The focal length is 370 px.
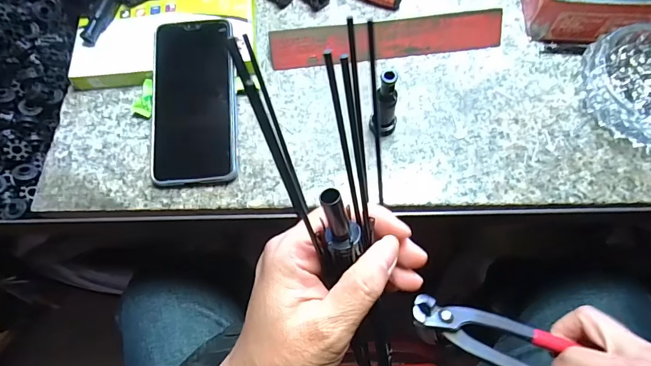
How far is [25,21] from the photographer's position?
37.7cm

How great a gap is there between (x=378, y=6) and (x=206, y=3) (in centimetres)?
18.2

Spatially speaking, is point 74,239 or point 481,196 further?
point 74,239

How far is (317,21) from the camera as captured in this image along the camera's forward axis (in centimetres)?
40.8

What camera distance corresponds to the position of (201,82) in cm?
34.9

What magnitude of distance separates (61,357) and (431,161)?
3.874 feet

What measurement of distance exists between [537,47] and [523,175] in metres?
0.149

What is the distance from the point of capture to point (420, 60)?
1.250 ft

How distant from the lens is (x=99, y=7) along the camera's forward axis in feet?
1.244

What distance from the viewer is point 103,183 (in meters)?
0.337

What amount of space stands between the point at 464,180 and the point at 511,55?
154 millimetres

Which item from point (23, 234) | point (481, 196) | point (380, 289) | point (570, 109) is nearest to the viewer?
point (380, 289)

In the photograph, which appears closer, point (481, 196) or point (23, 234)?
point (481, 196)

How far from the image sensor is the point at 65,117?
14.47 inches

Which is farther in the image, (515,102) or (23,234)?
(23,234)

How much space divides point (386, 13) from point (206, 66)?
0.201 m

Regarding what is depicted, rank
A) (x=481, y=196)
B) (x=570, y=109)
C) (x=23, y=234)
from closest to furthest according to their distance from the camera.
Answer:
(x=481, y=196)
(x=570, y=109)
(x=23, y=234)

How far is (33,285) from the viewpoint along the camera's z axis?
25.25 inches

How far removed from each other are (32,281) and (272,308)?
2.155ft

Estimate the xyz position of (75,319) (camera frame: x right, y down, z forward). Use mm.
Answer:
(-694, 379, 1048)

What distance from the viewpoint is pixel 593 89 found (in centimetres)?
33.4

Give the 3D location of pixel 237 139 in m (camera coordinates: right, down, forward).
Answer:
(-0.081, -0.041, 0.348)

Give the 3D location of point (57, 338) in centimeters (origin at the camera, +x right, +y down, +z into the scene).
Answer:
(-73.0, 42.4, 102.8)
